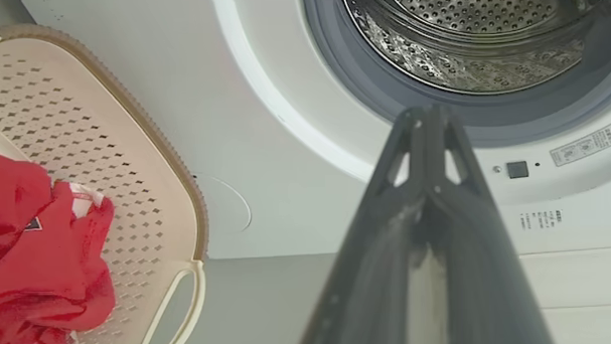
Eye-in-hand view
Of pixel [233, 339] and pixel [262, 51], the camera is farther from pixel [233, 339].
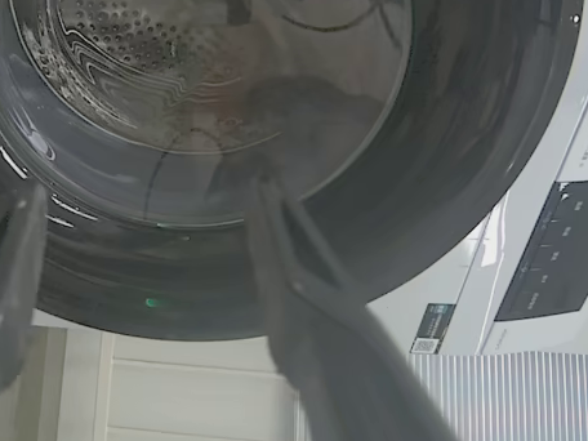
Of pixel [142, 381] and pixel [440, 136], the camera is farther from pixel [142, 381].
